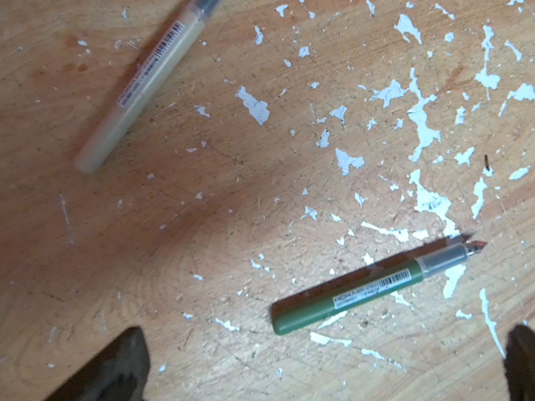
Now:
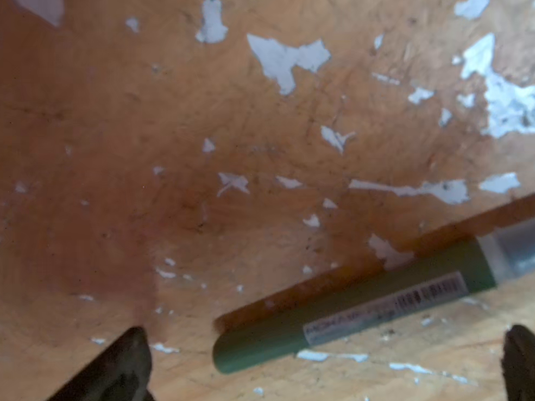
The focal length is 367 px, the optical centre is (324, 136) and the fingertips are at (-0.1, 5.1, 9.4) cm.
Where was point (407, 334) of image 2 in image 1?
[374, 325]
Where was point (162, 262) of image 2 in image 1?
[256, 256]
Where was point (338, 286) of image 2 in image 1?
[345, 286]
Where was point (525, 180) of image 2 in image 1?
[430, 234]
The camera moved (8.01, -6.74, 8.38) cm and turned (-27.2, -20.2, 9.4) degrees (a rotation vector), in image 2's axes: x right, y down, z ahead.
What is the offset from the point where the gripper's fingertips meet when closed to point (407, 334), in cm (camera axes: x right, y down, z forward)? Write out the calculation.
Match in image 1: (374, 325)
Lens distortion: small
With the camera's turn undone = (374, 325) rotated by (27.2, 20.2, -9.4) degrees = (523, 124)
Disparity in y = 124 - 334 = -210 px
Pixels from centre = 124 - 136 = -12 px
Depth = (focal length * move down - pixels from centre * move ahead) / disparity = (367 * (-6.74) - (-12) * 8.38) / (-210) = (-2473.58 - (-100.56)) / (-210) = -2373.02 / (-210) = 11.3 cm
Right of the camera ≈ 2.6 cm
Down from the camera ≈ 5.7 cm
Offset = (right, down, depth) - fingertips = (2.6, 5.7, 11.3) - (-0.1, 5.1, 9.4) = (2.7, 0.6, 1.9) cm
Between the fingers? maybe
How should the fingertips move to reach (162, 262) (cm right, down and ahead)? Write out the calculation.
Match in image 1: (256, 256)
Lens distortion: small
With the camera's turn undone = (256, 256) rotated by (27.2, 20.2, -9.4) degrees = (394, 75)
Disparity in x = 394 - 162 = 232 px
Pixels from centre = 394 - 324 = 70 px
Depth = (focal length * move right - pixels from centre * move ahead) / disparity = (367 * 8.01 - 70 * 8.38) / 232 = (2939.67 - 586.6) / 232 = 2353.07 / 232 = 10.1 cm
Right of the camera ≈ -4.5 cm
Down from the camera ≈ 3.3 cm
Offset = (right, down, depth) - fingertips = (-4.5, 3.3, 10.1) - (-0.1, 5.1, 9.4) = (-4.4, -1.8, 0.7) cm
Between the fingers? maybe
